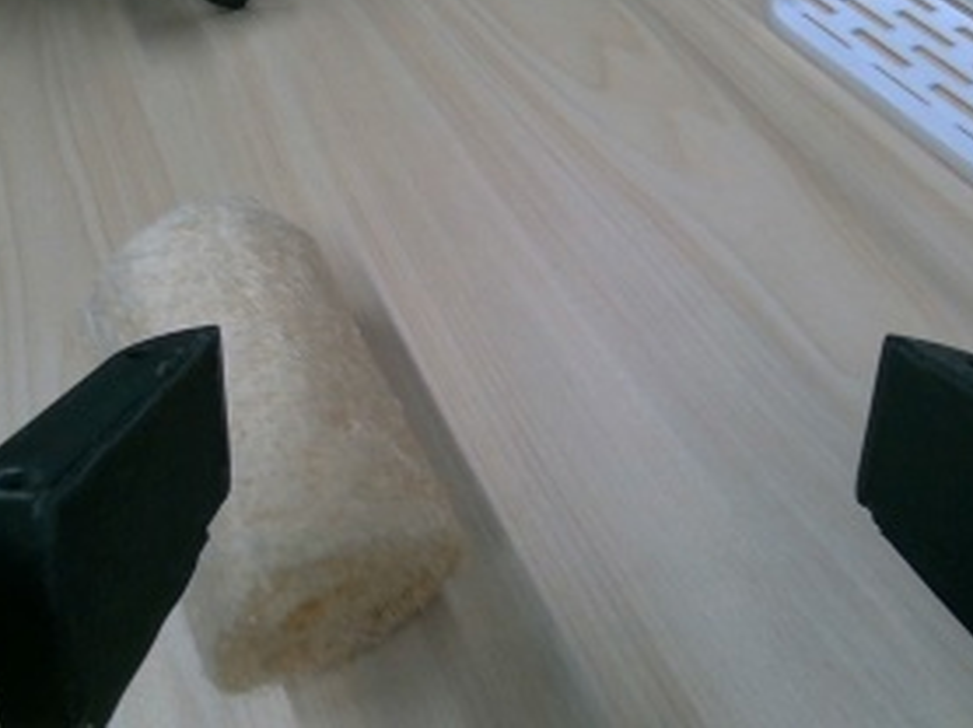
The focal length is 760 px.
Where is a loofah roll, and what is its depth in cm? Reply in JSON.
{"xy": [337, 544], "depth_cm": 11.3}
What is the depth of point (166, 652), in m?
0.149
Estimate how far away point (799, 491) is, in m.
0.159
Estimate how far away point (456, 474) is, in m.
0.166
